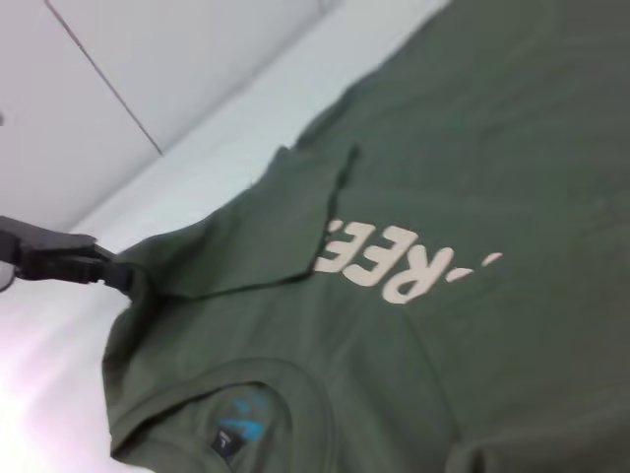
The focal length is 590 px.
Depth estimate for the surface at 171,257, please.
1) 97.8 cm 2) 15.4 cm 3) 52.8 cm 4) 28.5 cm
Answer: 3)
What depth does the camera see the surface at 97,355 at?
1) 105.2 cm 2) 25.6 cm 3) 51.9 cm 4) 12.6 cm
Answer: 3)
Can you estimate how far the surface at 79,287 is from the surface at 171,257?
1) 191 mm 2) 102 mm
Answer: 1)
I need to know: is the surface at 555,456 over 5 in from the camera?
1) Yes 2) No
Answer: 1)
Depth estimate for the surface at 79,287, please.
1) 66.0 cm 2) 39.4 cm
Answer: 1)
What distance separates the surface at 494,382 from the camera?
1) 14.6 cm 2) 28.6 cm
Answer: 2)
